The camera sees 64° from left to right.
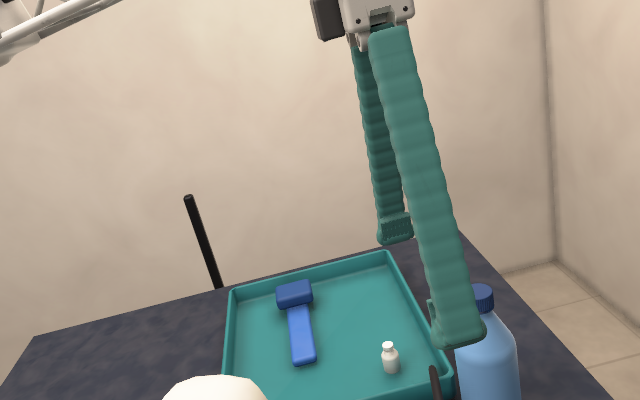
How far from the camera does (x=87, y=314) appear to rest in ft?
6.875

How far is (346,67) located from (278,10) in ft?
1.017

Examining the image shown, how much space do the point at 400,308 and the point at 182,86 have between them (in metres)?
1.221

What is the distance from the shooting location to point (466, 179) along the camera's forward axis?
82.09 inches

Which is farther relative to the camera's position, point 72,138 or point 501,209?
point 501,209

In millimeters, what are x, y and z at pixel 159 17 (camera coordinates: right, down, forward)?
(-542, -616, 1736)

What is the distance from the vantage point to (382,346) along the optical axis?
0.821m

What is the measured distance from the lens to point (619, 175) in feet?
5.533

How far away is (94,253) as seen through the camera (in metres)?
2.006

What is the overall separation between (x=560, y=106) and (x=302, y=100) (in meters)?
0.970

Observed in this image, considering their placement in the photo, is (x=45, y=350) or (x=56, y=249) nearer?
(x=45, y=350)

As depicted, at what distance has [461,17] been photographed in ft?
6.089

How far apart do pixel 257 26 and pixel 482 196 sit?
1116 mm

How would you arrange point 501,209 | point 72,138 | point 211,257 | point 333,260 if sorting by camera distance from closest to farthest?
point 333,260, point 211,257, point 72,138, point 501,209

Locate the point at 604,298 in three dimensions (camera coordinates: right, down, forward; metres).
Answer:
(1.090, 0.377, 1.970)

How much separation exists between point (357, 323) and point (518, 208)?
142.8 cm

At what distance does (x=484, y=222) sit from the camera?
2165mm

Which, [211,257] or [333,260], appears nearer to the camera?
[333,260]

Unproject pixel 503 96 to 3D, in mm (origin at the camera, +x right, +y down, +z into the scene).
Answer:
(706, -398, 1980)

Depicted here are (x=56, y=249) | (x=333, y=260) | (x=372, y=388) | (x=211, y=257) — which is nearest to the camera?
(x=372, y=388)

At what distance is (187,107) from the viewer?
185.2 centimetres

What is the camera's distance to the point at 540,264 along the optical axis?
89.42 inches

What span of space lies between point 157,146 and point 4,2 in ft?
4.960
